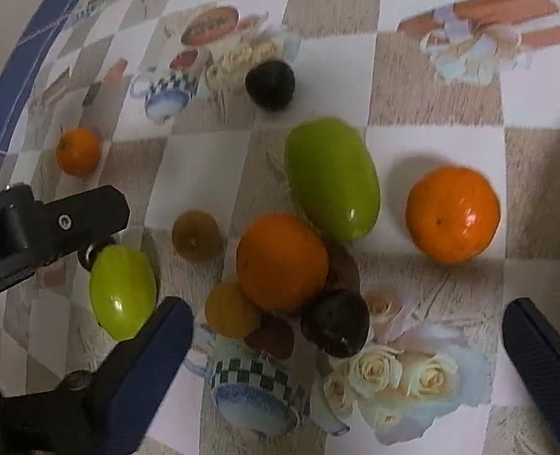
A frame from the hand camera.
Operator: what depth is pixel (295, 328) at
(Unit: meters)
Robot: ~0.167 m
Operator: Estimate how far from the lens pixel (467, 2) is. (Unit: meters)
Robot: ~0.166 m
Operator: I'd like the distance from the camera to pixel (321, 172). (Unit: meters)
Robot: ~0.145 m
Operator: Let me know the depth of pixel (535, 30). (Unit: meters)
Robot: ~0.145 m
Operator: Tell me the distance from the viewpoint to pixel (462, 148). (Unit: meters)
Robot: ~0.152 m
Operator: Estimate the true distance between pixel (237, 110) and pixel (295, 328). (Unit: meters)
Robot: ~0.129 m
